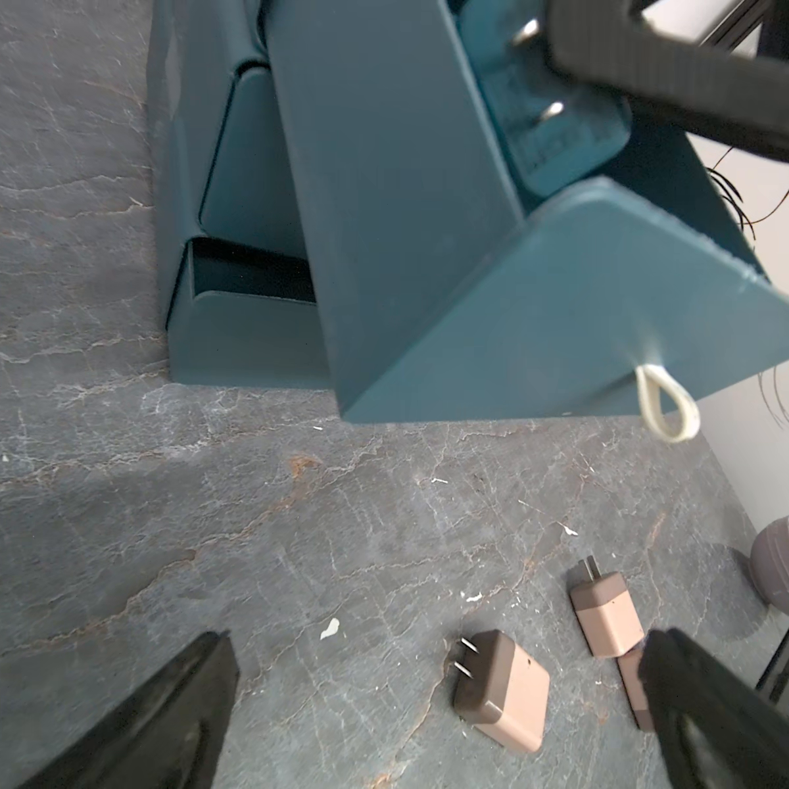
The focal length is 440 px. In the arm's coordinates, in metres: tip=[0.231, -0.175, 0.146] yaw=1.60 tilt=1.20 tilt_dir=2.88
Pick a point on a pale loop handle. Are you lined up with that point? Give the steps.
Pale loop handle: at (655, 382)
Going straight down, the gripper lands at: (238, 697)
Error right in the image: about 0.044 m
Error up in the image: about 0.061 m
Image right, in the arm's axes = (cos(yaw), sin(yaw)) = (cos(1.60), sin(1.60)) = (-0.029, 1.000)
Image up, in the arm's axes = (-sin(yaw), cos(yaw)) = (-1.000, -0.029)
Move = error right * image right + error up * image up = 0.044 * (-0.029, 1.000) + 0.061 * (-1.000, -0.029) = (-0.062, 0.042) m
Target = tip + move = (0.231, -0.175) + (-0.062, 0.042) = (0.169, -0.133) m
Length of the move = sqrt((-0.062)^2 + 0.042^2) = 0.075 m
Lined up (within 0.02 m)? 0.075 >= 0.02, so no
